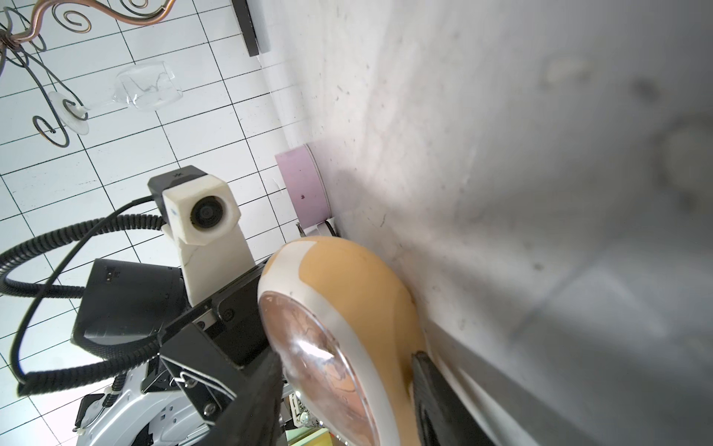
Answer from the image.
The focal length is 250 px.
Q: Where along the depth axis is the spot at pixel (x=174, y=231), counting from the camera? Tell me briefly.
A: 15.3 cm from the camera.
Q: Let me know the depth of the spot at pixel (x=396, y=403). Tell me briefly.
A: Maybe 8.6 cm.
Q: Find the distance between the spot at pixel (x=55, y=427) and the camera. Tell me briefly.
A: Close to 63.3 cm.
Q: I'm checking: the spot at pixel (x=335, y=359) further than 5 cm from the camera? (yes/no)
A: Yes.
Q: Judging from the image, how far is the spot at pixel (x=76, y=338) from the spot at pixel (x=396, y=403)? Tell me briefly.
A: Around 22.7 cm, point to point.
